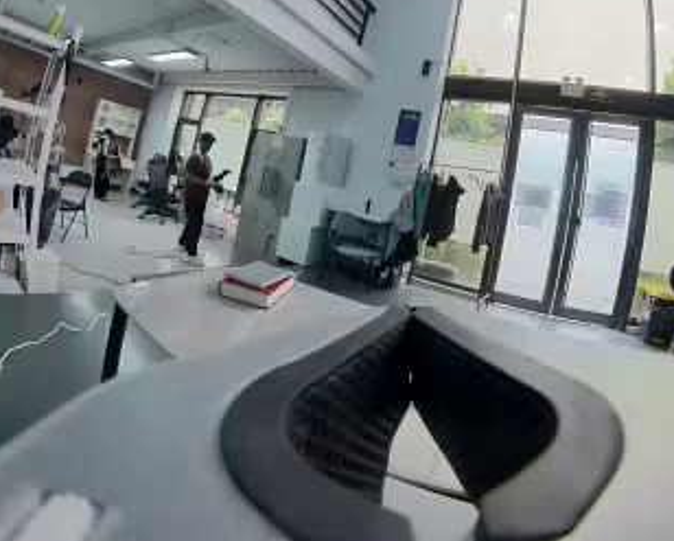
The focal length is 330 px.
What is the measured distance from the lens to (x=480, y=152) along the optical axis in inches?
137.68

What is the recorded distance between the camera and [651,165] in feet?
8.13

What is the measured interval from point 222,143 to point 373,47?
327.2 cm

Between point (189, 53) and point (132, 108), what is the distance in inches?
124.22

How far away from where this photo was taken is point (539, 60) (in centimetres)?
287.7

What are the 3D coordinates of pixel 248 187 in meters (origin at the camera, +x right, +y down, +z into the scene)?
(-1.259, -1.097, 4.558)

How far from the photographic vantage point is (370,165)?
3.97 m

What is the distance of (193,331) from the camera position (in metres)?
0.85

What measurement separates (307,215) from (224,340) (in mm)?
3259

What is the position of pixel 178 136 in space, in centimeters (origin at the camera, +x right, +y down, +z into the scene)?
(-309.0, -229.5, 577.7)

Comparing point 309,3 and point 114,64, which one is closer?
point 309,3

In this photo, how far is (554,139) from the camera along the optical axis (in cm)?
299.6

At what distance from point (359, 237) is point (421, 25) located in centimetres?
284.4

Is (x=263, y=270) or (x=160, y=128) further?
(x=160, y=128)

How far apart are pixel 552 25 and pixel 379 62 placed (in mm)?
2351

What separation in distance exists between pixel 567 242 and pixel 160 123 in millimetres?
6770

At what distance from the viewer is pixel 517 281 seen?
11.602 feet

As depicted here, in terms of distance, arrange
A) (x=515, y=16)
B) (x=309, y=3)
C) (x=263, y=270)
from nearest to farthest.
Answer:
(x=263, y=270)
(x=309, y=3)
(x=515, y=16)

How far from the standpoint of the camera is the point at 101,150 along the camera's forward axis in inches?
203.02

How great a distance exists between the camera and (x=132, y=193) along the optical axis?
6.24 metres

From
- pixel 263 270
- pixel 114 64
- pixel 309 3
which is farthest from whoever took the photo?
pixel 114 64

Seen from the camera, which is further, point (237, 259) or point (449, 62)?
point (237, 259)

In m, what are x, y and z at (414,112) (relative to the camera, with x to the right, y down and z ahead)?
(0.906, -1.853, 3.558)
